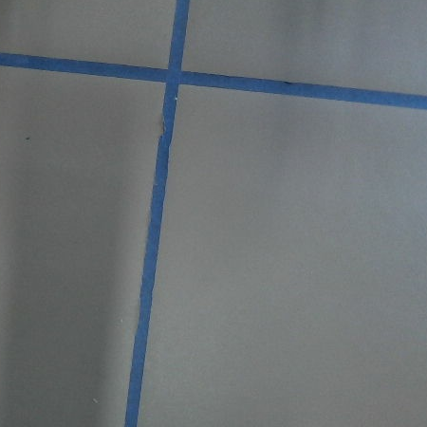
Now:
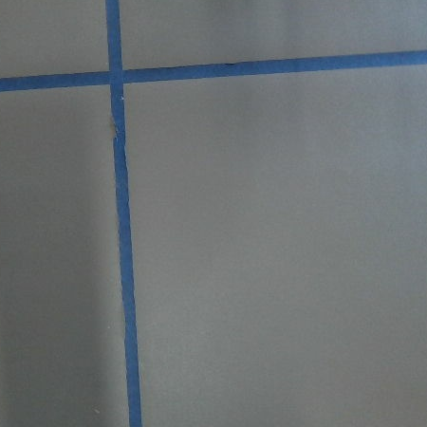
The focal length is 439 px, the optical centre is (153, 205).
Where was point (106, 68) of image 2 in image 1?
[165, 66]
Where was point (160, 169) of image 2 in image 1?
[201, 174]
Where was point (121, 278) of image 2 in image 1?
[143, 275]
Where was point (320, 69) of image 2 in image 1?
[377, 103]
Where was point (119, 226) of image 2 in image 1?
[149, 223]
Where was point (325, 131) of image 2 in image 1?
[372, 165]
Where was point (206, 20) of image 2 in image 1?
[272, 35]
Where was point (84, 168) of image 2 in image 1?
[126, 160]
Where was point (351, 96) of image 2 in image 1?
[404, 135]
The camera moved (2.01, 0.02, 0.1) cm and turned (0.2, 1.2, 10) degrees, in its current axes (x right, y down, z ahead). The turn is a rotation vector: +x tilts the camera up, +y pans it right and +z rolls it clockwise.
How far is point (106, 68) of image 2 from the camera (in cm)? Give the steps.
In image 1: (165, 66)
Lens distortion: small
Without the rotation = (165, 66) rotated by (-0.2, -1.2, -10) degrees = (132, 68)
Disparity in x = 132 − 106 = 26 px
Pixels from centre = 132 − 153 = -21 px
Depth = (focal length × move right − pixels from centre × move ahead) ÷ disparity = (439 × 2.01 − (-21) × 0.1) ÷ 26 = (882.39 − (-2.1)) ÷ 26 = 884.49 ÷ 26 = 34.0 cm
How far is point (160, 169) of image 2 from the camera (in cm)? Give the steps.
In image 1: (201, 174)
Lens distortion: small
Without the rotation = (201, 174) rotated by (-0.2, -1.2, -10) degrees = (186, 169)
Disparity in x = 186 − 160 = 26 px
Pixels from centre = 186 − 153 = 33 px
Depth = (focal length × move right − pixels from centre × move ahead) ÷ disparity = (439 × 2.01 − 33 × 0.1) ÷ 26 = (882.39 − 3.3) ÷ 26 = 879.09 ÷ 26 = 33.8 cm
